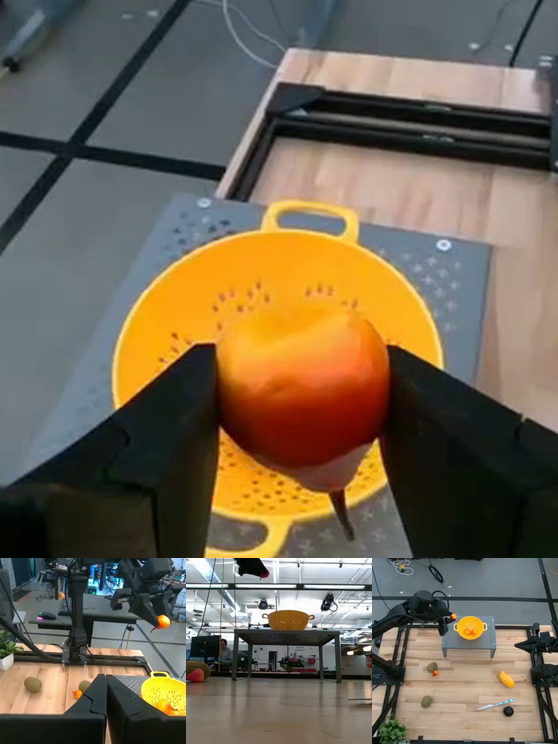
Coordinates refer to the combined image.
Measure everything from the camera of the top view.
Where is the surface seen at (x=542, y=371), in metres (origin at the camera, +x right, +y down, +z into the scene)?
(0.217, 0.077, 0.505)

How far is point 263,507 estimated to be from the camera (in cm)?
23.3

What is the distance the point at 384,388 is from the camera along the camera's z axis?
0.10 m

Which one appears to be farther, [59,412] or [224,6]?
[224,6]

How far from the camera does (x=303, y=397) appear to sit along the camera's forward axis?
3.39 inches

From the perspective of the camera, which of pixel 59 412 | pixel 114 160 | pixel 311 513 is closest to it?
pixel 311 513

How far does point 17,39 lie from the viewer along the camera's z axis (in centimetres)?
241.3

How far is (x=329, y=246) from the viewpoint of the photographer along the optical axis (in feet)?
1.03

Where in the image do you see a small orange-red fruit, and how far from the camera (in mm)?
(299, 379), 86 mm

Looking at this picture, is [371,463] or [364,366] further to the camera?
[371,463]

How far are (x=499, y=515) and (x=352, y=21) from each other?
2575 mm

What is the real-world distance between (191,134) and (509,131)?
1.51 metres

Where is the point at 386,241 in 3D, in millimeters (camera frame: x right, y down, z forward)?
(71, -25, 400)

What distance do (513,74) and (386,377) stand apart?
2.503ft

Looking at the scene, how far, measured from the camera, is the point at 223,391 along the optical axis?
0.09 meters

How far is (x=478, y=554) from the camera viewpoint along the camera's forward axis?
0.228 ft

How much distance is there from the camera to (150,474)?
0.202 ft

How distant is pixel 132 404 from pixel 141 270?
0.32 meters
